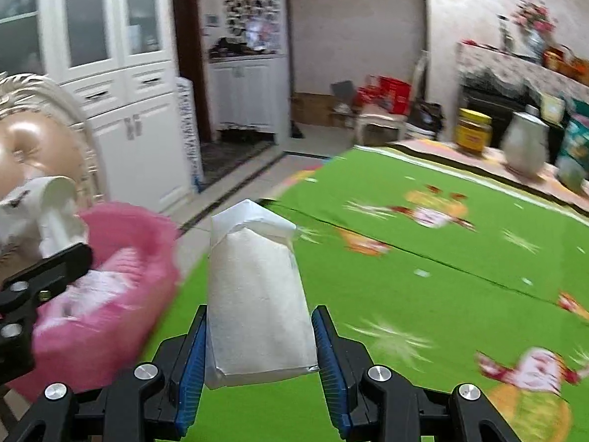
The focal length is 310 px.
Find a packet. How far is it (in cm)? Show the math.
Pixel: (253, 295)
Edge pixels: (206, 297), (302, 286)
Span in pixels = √((302 − 206)² + (297 − 286)²) = 97 px
Physical span ≈ 3.6 cm
Depth = focal length × physical span / span in pixels = 310 × 3.6 / 97 = 11.5 cm
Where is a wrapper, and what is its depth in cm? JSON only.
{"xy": [35, 215], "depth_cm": 11.7}
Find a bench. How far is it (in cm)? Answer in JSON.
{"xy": [481, 260], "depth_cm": 29.9}
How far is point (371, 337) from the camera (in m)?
0.235
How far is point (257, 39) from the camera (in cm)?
288.4
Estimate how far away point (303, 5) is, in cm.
317.5
